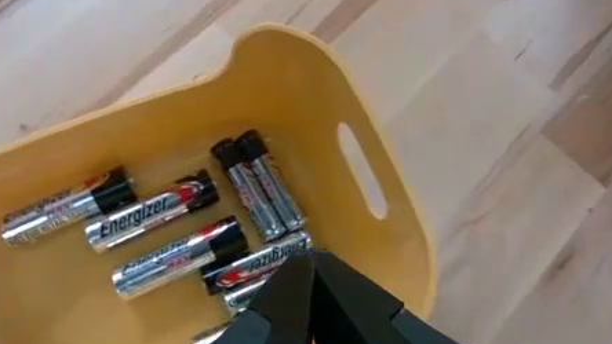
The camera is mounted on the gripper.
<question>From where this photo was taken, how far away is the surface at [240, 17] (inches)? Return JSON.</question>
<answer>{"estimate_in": 7.9}</answer>
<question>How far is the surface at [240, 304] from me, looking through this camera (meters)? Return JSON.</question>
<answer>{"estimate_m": 0.158}</answer>
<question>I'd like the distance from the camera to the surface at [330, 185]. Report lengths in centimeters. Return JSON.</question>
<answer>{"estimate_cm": 16.8}</answer>
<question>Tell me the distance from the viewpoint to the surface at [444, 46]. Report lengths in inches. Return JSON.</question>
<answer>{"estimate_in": 8.4}</answer>
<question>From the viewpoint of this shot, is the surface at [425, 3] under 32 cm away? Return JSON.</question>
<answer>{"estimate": true}</answer>
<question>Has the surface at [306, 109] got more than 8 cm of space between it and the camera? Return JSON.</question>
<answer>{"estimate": true}</answer>
